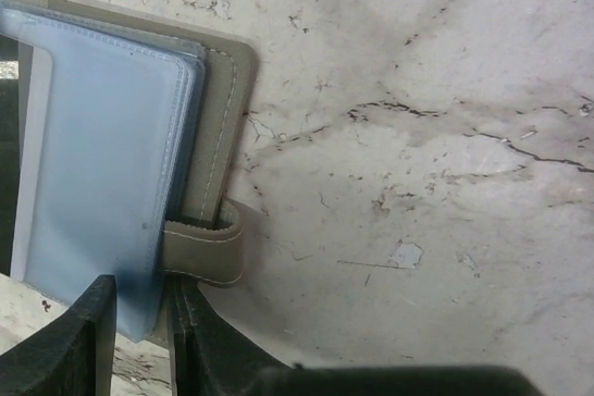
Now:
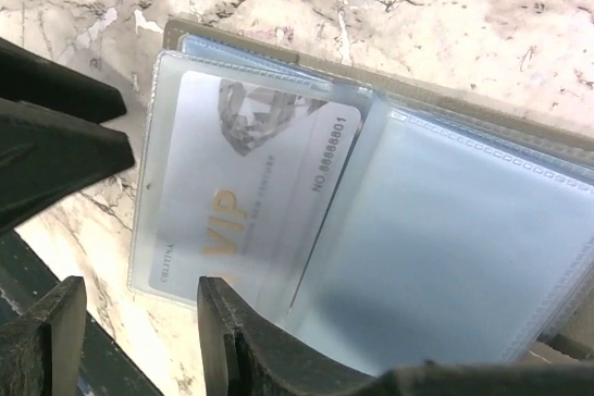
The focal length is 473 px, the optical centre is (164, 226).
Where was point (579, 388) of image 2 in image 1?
on the gripper
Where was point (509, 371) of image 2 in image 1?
on the gripper
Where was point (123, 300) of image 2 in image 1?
out of view
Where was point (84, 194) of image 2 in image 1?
out of view
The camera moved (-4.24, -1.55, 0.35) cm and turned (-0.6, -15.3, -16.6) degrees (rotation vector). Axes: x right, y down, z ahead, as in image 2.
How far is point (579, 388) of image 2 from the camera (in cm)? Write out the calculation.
In image 1: it moves with the camera, so can't triangulate
Depth: about 3.2 cm
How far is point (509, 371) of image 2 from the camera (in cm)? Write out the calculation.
In image 1: it moves with the camera, so can't triangulate
Depth: about 3.3 cm
